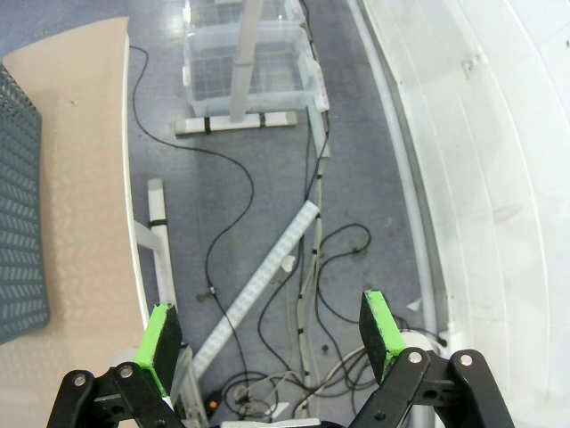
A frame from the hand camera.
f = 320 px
Q1. how far is the spot at pixel [451, 69] from the spot at pixel [284, 408] in real life
[1] 33.1 in [2] 57.7 in
A1. 2

Q2. Tell me the distance between the camera and the spot at pixel [541, 144].
[1] 14.8 in [2] 27.7 in
A2. 2

Q3. Estimate how far from the lens the spot at pixel [289, 333] is.
[1] 47.1 in [2] 86.1 in
A3. 1

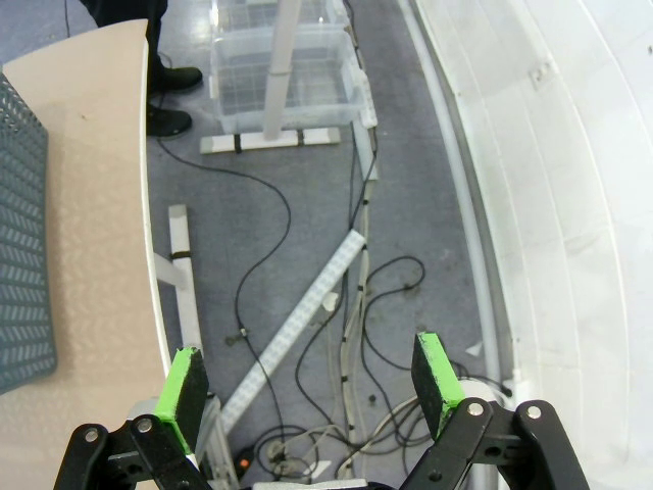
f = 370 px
Q4. how far is the spot at pixel [394, 229] from the spot at pixel [550, 389] in real life
[1] 63.3 in [2] 31.8 in [3] 250.6 in [4] 125.9 in
A4. 2

Q5. Tell me the distance between the camera and the spot at pixel [379, 473].
[1] 99.1 in [2] 31.4 in [3] 46.1 in [4] 67.6 in
A5. 3

Q6. Estimate how far from the lens the spot at pixel [279, 190] is.
[1] 49.6 in [2] 83.5 in
A6. 1

